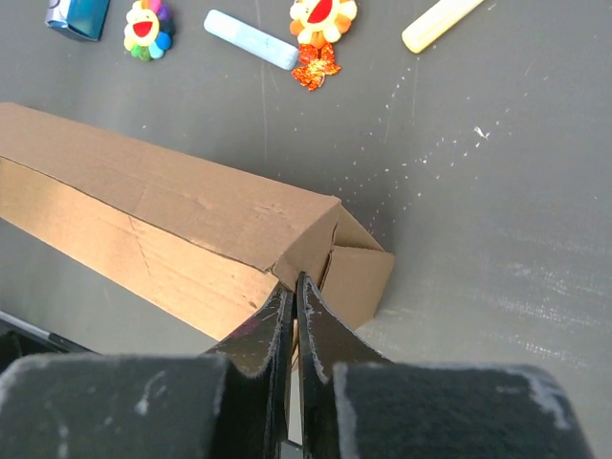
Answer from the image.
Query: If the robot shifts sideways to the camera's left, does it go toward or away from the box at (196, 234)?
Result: Toward.
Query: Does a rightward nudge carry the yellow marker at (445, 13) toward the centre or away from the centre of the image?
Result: Away from the centre.
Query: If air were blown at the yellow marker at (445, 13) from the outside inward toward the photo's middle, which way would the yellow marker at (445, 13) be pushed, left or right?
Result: Left.
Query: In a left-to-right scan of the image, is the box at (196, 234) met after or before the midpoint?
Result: Before.
